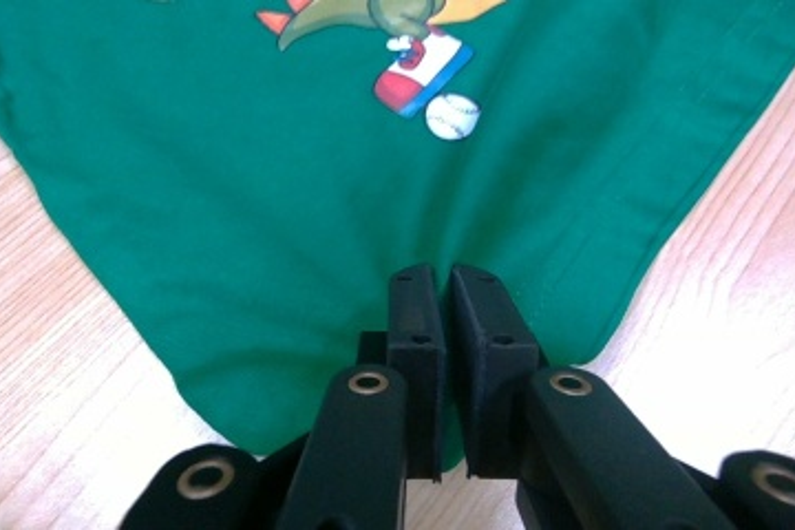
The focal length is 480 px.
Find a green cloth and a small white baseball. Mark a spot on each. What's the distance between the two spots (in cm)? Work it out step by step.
Green cloth: at (246, 193), depth: about 13.8 cm
Small white baseball: at (451, 109), depth: about 14.9 cm
Offset across the image: about 6.7 cm
Depth offset = 14.9 - 13.8 = 1.1 cm
Total distance = sqrt(offset across the image^2 + depth offset^2) = sqrt(6.7^2 + 1.1^2) = 6.8 cm
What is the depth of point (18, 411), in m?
0.127
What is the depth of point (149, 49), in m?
0.171
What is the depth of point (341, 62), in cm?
16.3
